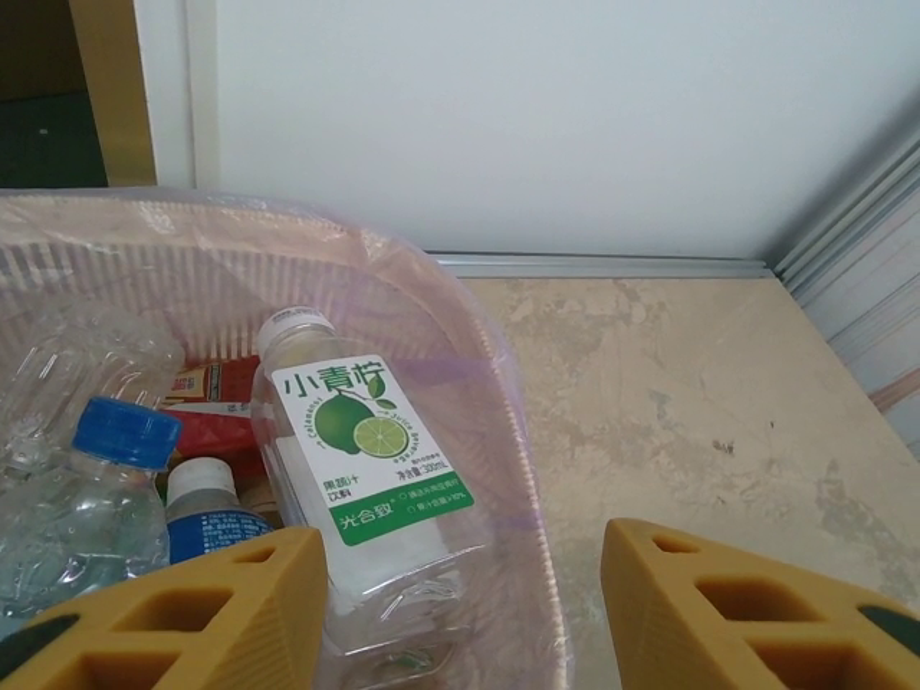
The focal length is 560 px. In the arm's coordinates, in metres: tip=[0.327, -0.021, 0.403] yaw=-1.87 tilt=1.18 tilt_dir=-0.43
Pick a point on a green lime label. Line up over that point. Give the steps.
Green lime label: pixel (360, 446)
Going straight down, the gripper lands at: (343, 683)
Gap right in the picture ≈ -0.008 m (as if seen from straight overhead; perspective puts the point's pixel right of the landing spot)
Gap up in the picture ≈ 0.077 m
Picture right, in the arm's axes = (cos(yaw), sin(yaw)) = (cos(-1.87), sin(-1.87)) = (-0.295, -0.956)
Picture up, in the arm's axes = (-sin(yaw), cos(yaw)) = (0.956, -0.295)
Move = gap right * picture right + gap up * picture up = -0.008 * (-0.295, -0.956) + 0.077 * (0.956, -0.295) = (0.076, -0.015) m
New position = tip + move = (0.327, -0.021) + (0.076, -0.015) = (0.403, -0.036) m
Distance to move = sqrt(0.076^2 + (-0.015)^2) = 0.077 m
Lined up to begin with (within 0.02 m)? 0.077 >= 0.02, so no
